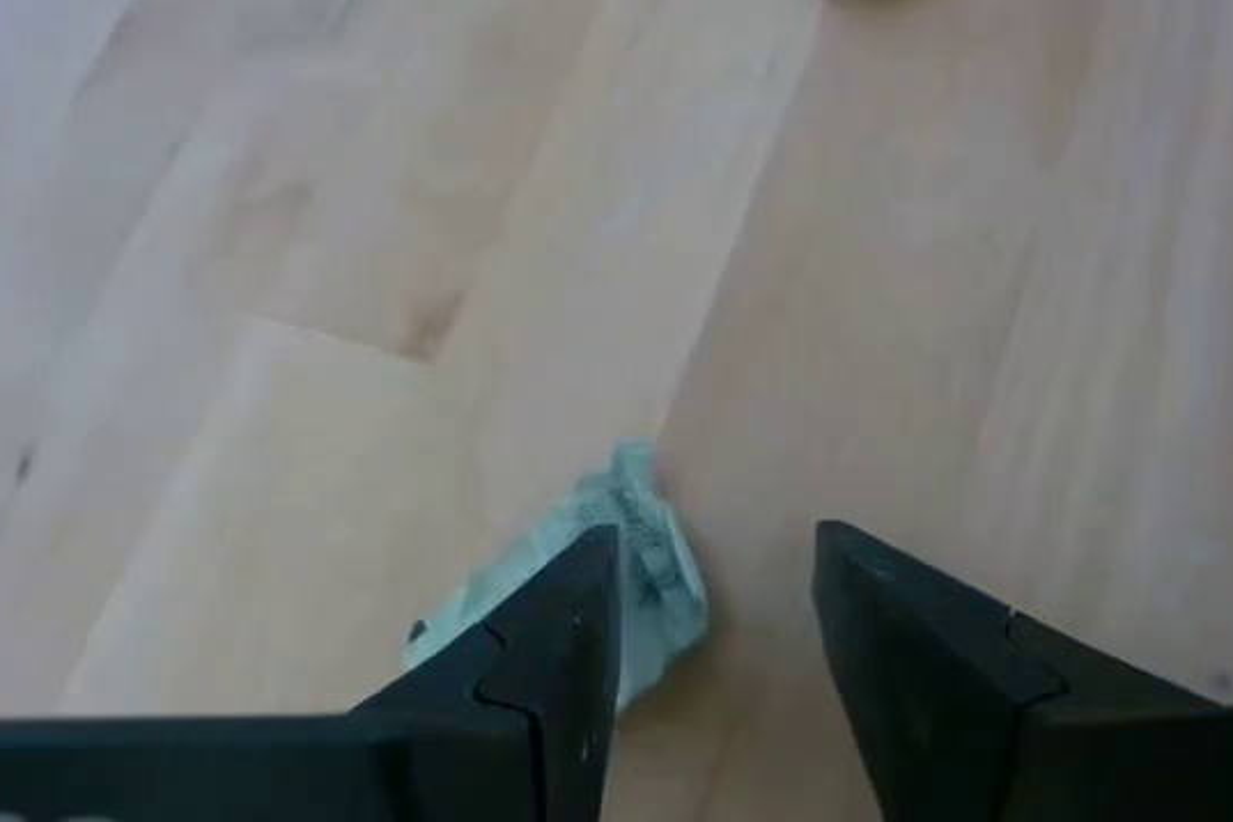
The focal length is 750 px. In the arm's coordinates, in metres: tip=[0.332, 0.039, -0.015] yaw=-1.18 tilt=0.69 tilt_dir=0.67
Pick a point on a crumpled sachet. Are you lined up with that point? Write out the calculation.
Crumpled sachet: at (660, 598)
Spot straight below the gripper: (713, 546)
Error right in the picture ≈ -0.007 m
Error up in the picture ≈ -0.008 m
Picture right, in the arm's axes = (cos(yaw), sin(yaw)) = (cos(-1.18), sin(-1.18)) = (0.381, -0.925)
Picture up, in the arm's axes = (-sin(yaw), cos(yaw)) = (0.925, 0.381)
Move = error right × picture right + error up × picture up = -0.007 × (0.381, -0.925) + (-0.008) × (0.925, 0.381) = (-0.010, 0.003) m
Target = tip + move = (0.332, 0.039) + (-0.010, 0.003) = (0.322, 0.042) m
Distance to move = √((-0.010)² + 0.003²) = 0.010 m
Lined up (within 0.02 m)? 0.010 < 0.02, so yes
